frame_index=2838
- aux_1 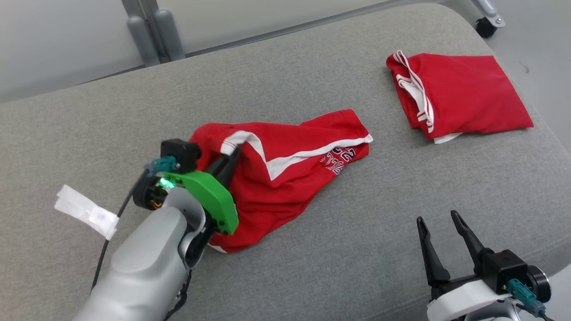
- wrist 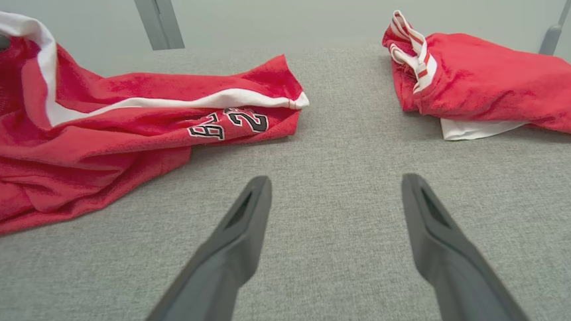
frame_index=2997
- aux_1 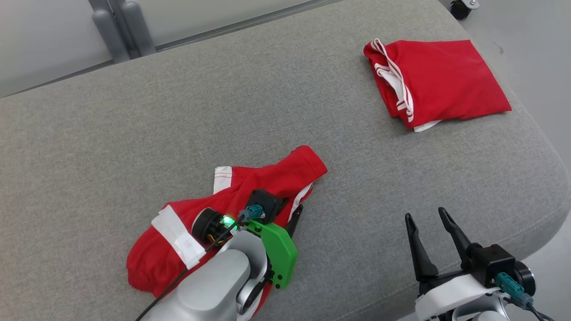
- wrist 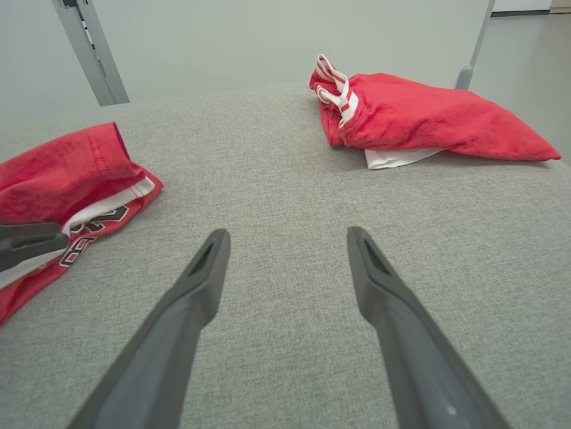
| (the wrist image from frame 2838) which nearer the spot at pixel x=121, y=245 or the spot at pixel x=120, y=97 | The spot at pixel x=121, y=245. |
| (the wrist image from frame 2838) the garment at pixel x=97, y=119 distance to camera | 23.3 cm. |
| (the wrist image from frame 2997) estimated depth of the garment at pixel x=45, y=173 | 18.8 cm. |
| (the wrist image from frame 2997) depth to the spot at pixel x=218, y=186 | 24.6 cm. |
